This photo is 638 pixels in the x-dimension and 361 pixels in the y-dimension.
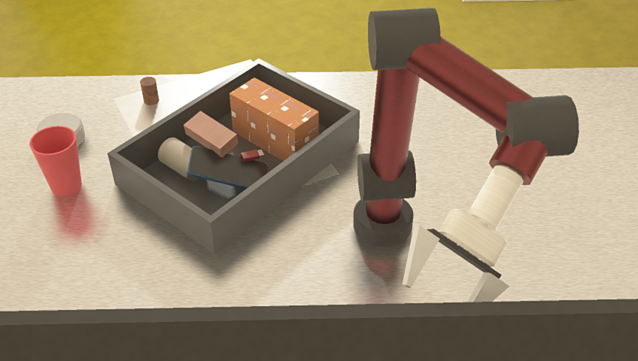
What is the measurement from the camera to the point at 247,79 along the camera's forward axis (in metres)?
1.610

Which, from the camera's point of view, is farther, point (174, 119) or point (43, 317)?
point (174, 119)

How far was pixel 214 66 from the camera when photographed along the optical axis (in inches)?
113.07

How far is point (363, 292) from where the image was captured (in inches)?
50.52

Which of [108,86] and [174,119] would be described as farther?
[108,86]

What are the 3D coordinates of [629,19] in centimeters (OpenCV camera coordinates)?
(117.8, -61.3, 308.6)

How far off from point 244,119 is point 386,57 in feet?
1.737

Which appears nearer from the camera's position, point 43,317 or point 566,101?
point 43,317

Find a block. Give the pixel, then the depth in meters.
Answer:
(211, 134), 1.450 meters

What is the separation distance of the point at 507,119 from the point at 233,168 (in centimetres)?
57.2

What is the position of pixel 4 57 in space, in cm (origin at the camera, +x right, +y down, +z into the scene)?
(-113.1, -44.2, 292.0)

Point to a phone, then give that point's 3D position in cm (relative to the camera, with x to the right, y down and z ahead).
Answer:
[225, 168], at (-16.5, -2.2, 143.4)

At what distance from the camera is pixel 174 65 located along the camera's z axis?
2877 mm

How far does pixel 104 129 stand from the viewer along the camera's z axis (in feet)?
5.197

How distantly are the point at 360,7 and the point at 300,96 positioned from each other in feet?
5.481

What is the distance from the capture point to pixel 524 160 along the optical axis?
1004 mm

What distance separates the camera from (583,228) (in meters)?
1.383

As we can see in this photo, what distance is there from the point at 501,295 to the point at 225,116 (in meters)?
0.654

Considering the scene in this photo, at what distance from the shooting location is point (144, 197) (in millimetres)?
1413
